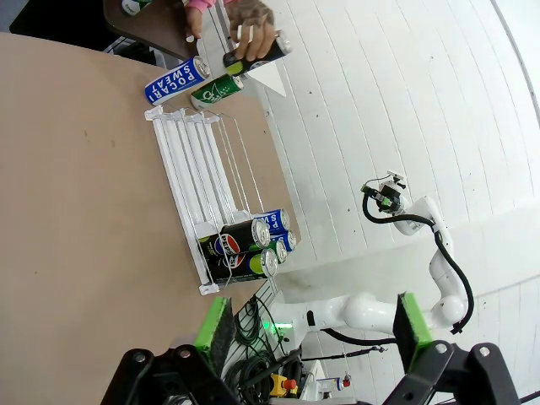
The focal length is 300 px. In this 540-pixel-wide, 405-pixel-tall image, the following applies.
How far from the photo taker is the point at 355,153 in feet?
6.211

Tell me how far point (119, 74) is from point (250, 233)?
397 millimetres

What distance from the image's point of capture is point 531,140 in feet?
4.862

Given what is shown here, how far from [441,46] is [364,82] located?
618 mm

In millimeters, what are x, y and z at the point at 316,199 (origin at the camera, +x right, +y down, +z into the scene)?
(285, -115, 2029)

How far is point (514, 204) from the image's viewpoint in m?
1.596

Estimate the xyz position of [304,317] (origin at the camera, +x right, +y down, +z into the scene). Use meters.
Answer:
(0.109, 0.369, 1.066)

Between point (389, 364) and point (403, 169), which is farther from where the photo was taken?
point (389, 364)

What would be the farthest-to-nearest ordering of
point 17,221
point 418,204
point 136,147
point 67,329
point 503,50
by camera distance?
point 503,50 → point 418,204 → point 136,147 → point 67,329 → point 17,221

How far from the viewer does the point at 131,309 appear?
421 mm

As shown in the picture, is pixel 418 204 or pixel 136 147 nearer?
pixel 136 147

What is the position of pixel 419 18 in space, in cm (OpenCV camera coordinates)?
(99.5, -135.2, 161.2)

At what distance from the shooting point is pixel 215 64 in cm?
203.1

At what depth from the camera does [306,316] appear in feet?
3.493

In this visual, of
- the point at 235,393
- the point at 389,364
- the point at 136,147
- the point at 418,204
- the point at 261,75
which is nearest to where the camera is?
the point at 136,147

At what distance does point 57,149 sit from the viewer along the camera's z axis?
0.352m

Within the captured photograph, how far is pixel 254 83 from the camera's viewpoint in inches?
80.49

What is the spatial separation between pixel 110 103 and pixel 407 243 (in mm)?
1849

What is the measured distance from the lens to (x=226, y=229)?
1.868ft

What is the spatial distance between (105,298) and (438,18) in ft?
7.674

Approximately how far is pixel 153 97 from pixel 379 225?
1.662 metres

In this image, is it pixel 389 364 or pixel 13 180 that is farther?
pixel 389 364

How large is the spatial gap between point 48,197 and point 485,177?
214.1cm
